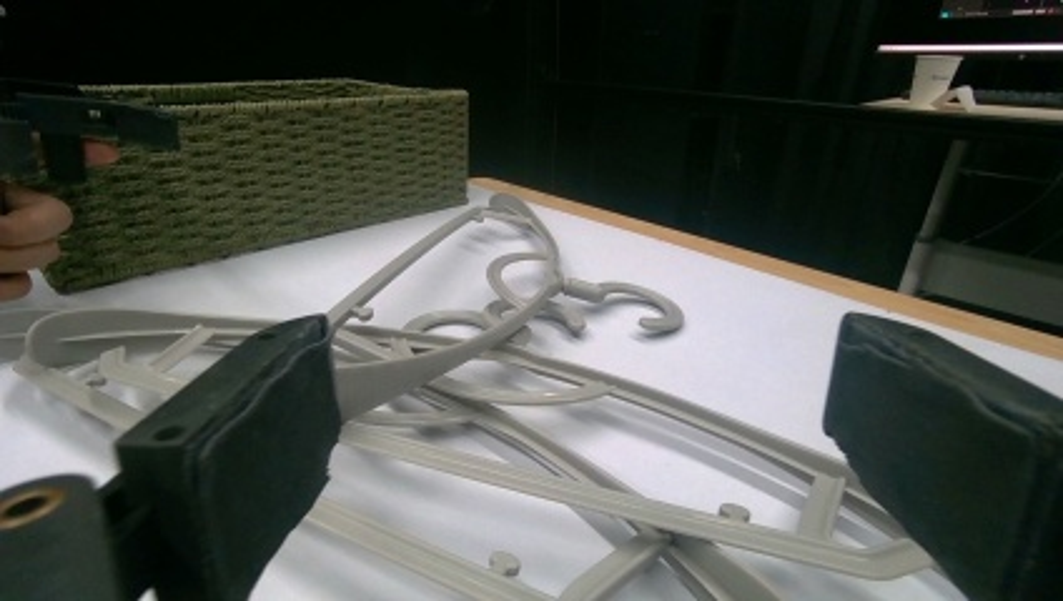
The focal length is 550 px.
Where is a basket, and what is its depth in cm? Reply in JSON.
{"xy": [277, 164], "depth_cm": 45.8}
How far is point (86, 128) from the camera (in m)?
0.316
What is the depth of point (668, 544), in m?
0.188
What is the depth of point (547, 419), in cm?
27.0
